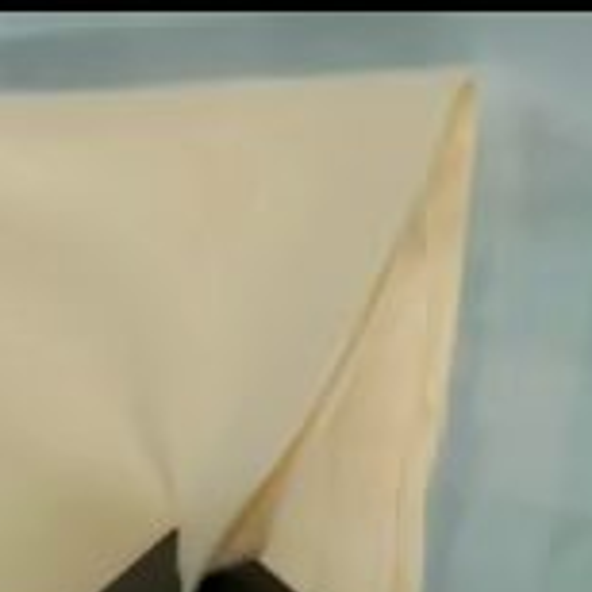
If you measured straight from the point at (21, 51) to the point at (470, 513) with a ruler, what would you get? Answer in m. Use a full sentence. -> The distance of the point at (21, 51) from the point at (470, 513) is about 0.178 m.
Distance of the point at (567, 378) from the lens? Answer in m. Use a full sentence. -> Measured from the camera, the point at (567, 378) is 0.218 m away.
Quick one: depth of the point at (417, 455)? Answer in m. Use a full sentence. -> The point at (417, 455) appears at a camera distance of 0.239 m.
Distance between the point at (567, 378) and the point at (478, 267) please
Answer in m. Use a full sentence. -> As the crow flies, the point at (567, 378) to the point at (478, 267) is 0.034 m.
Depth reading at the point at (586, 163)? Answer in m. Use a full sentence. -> The point at (586, 163) lies at roughly 0.203 m from the camera.
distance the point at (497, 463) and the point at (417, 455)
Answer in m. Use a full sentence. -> The distance from the point at (497, 463) to the point at (417, 455) is 0.021 m.
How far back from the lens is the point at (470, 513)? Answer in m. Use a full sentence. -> Relative to the camera, the point at (470, 513) sits at a depth of 0.238 m.
